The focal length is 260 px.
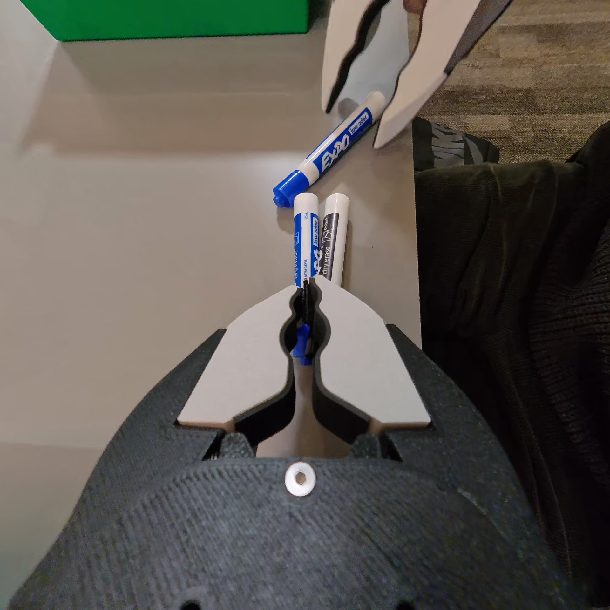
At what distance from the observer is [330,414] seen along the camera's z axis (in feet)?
0.231

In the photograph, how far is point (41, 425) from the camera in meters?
0.174

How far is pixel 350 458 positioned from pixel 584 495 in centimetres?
25.0

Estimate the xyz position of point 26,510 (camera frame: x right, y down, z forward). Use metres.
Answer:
(-0.176, 0.130, 0.162)

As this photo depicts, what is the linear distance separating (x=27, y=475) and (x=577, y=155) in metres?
0.564

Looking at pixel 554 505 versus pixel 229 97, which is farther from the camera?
pixel 229 97

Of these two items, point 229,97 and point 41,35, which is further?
point 41,35

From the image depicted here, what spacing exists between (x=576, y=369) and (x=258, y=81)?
34.6 cm

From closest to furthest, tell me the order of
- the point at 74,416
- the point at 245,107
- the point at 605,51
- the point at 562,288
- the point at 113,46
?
the point at 74,416 < the point at 562,288 < the point at 245,107 < the point at 113,46 < the point at 605,51

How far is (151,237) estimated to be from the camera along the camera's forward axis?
20.5cm

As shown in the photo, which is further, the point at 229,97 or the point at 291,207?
the point at 229,97

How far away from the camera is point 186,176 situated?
21.7 centimetres

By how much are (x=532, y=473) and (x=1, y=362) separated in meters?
0.404

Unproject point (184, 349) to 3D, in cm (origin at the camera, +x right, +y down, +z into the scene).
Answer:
(-8.5, 3.2, 18.1)

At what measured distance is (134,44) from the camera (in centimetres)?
26.1

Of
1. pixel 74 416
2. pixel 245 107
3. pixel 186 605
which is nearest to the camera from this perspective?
pixel 186 605

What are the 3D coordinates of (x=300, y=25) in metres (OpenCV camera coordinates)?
(-0.005, -0.263, 0.241)

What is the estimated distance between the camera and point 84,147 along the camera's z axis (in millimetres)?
233

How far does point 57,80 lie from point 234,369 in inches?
14.85

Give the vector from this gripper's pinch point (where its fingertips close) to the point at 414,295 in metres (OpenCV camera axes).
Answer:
(0.078, 0.003, 0.034)

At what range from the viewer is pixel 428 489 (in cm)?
4.9

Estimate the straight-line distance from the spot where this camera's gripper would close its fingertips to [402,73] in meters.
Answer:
0.152

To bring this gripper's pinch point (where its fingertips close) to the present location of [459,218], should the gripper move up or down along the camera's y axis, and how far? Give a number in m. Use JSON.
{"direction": "up", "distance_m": 0.080}

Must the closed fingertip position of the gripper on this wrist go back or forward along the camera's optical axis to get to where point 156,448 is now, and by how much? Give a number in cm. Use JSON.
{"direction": "back", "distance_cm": 8.6}

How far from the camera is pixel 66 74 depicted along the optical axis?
0.257m

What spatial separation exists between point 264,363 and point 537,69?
1.753 metres

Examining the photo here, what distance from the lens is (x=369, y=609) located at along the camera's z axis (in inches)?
1.43
